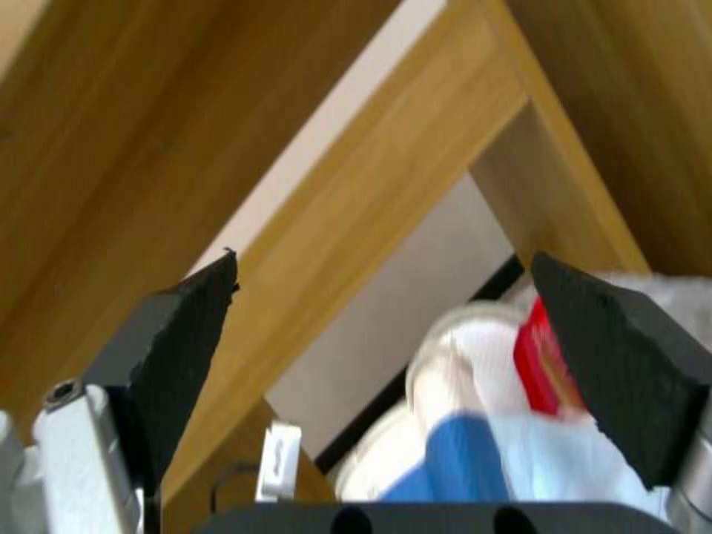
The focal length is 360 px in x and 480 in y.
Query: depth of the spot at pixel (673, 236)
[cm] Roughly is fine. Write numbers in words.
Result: Thirty-seven centimetres
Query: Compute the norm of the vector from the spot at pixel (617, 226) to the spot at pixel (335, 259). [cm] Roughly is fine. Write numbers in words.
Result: Twenty-four centimetres
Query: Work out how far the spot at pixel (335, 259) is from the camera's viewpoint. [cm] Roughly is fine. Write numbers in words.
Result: Thirty centimetres
